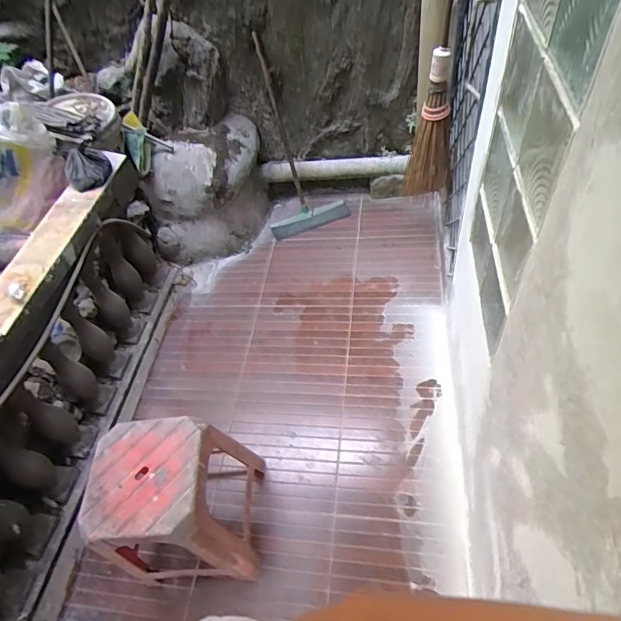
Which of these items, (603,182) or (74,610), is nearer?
(603,182)

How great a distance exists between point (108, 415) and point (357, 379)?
92.7 cm

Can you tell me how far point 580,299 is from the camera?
0.551 meters

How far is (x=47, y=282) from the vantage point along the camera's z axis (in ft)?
4.283

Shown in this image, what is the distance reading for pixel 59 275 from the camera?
1343 millimetres

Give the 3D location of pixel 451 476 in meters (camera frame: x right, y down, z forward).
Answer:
(0.432, 0.509, 1.382)

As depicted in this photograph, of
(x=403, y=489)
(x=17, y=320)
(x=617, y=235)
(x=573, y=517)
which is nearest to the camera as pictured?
(x=617, y=235)

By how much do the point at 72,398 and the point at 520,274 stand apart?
1.506 metres

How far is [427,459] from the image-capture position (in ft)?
4.599

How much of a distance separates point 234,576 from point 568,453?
97.0 cm

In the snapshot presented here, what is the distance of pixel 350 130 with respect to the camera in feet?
6.464

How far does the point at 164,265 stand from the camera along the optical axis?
202.4cm

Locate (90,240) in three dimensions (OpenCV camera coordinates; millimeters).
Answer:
(-725, -229, 1484)

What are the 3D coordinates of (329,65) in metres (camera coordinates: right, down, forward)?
(0.075, -0.964, 1.767)

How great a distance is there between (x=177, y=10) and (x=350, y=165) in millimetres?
913

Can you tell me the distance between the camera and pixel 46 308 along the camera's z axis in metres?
1.328

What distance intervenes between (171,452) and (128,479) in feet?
0.362

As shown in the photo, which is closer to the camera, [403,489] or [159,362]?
[403,489]

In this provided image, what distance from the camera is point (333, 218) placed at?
2.127 m

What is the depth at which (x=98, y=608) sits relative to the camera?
4.389 feet

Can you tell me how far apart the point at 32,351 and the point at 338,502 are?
102.2cm

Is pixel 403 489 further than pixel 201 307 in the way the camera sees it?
No

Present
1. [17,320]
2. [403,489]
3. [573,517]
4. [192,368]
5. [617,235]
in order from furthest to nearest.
[192,368], [403,489], [17,320], [573,517], [617,235]
